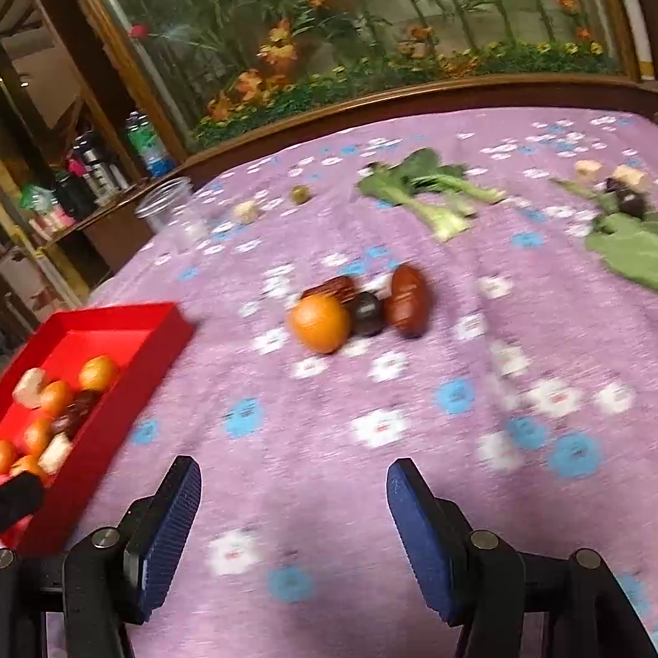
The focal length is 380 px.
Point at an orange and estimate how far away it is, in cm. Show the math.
Position in the image: (320, 323)
Edge pixels: (298, 300), (343, 345)
Size in pixels = √((343 − 298)² + (345 − 300)²) = 64 px
True size ≈ 3.8 cm
Depth = focal length × true size / size in pixels = 380 × 3.8 / 64 = 22.6 cm
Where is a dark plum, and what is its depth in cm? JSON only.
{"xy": [364, 314], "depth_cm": 22.1}
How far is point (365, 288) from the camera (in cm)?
26.5
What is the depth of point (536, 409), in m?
0.15
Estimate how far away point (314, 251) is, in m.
0.33
